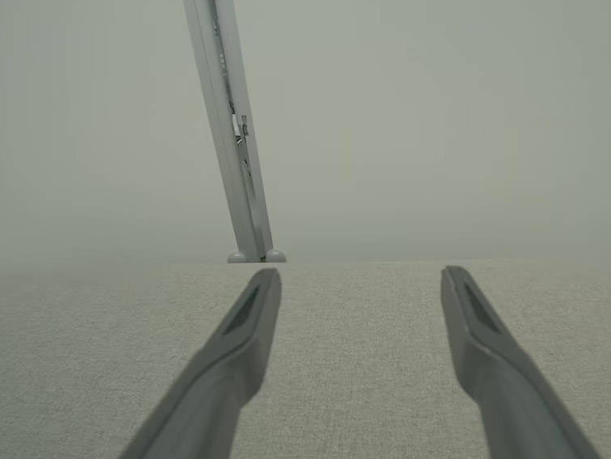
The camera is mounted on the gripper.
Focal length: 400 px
viewer distance to pixel <477, 52> = 0.553 meters.
real distance pixel <477, 52> to pixel <303, 339> = 0.481 meters.
pixel <123, 181> range from camera = 0.779 meters.
pixel <445, 56> depth (from camera) = 0.568 meters.
distance from pixel <287, 15> to pixel <55, 40> = 0.387 meters.
pixel <55, 40> z-depth = 0.679 meters.
